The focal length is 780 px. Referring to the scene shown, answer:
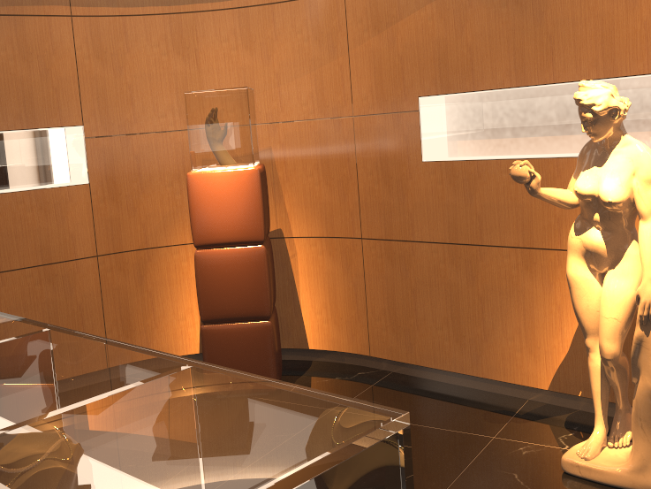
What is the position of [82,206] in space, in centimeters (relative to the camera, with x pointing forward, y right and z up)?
(538, -169, 26)

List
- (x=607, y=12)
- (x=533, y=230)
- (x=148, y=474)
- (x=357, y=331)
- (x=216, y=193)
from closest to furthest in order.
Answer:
(x=148, y=474) → (x=607, y=12) → (x=533, y=230) → (x=216, y=193) → (x=357, y=331)

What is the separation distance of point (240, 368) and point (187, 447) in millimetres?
3764

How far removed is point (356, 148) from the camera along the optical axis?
5284 millimetres

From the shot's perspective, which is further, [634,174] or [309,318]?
[309,318]

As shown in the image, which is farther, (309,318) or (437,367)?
(309,318)

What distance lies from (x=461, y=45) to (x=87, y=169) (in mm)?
2661

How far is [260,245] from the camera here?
16.2ft

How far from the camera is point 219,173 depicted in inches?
191

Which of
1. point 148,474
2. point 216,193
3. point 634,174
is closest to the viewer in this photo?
point 148,474

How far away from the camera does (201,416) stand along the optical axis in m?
1.45

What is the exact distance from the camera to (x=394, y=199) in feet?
16.9

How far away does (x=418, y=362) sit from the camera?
5239mm

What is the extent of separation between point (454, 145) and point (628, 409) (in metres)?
1.79

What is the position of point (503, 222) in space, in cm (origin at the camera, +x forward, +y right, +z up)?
(464, 104, 13)

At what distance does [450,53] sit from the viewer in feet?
15.3

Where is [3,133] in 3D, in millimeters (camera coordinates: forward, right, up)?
(5029, -2107, 722)

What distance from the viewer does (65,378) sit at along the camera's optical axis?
68.3 inches

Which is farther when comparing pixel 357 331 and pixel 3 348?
pixel 357 331

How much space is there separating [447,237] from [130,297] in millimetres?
2331

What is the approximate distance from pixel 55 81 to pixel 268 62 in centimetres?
147

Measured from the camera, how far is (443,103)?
4.77m

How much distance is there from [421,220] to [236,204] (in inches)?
46.7
